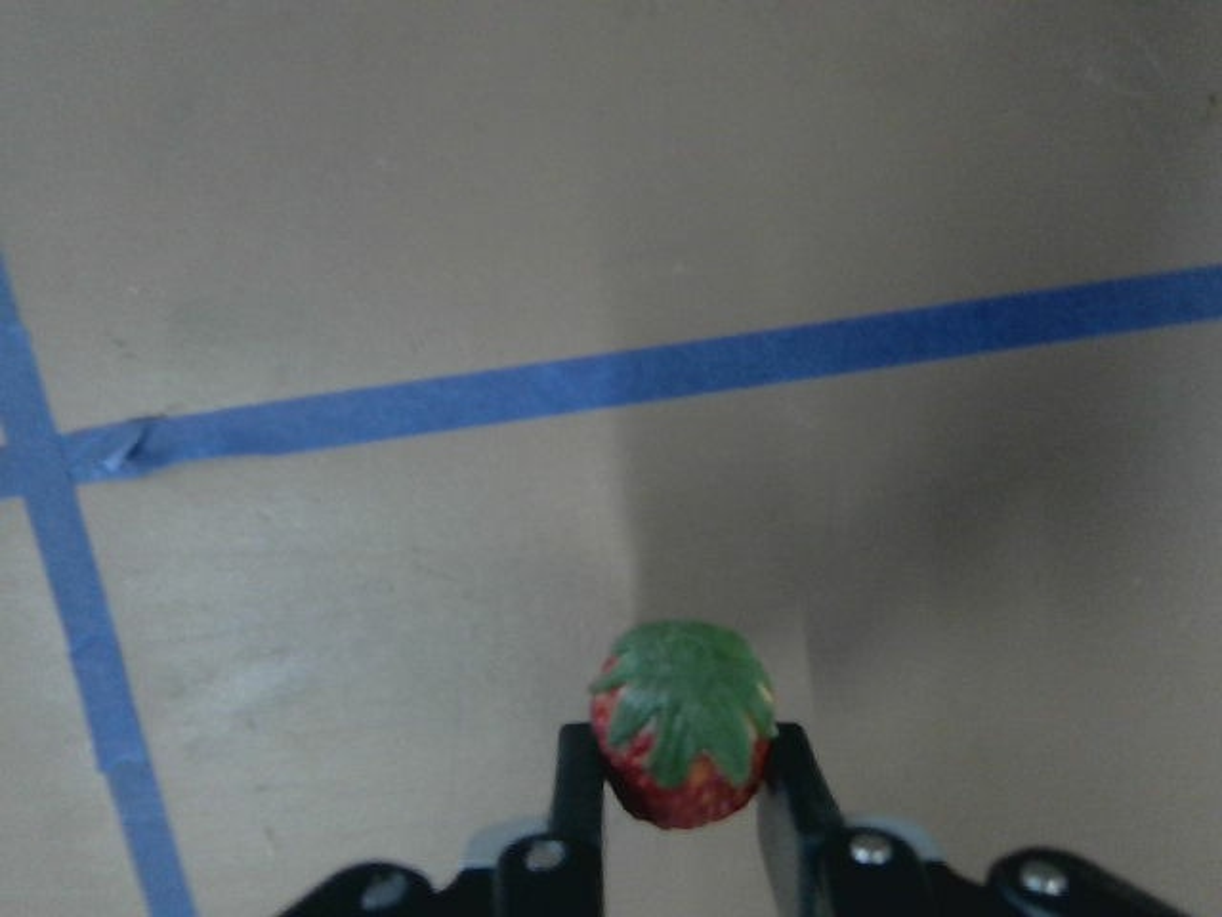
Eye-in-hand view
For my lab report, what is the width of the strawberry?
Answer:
2.7 cm
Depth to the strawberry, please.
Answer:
13.0 cm
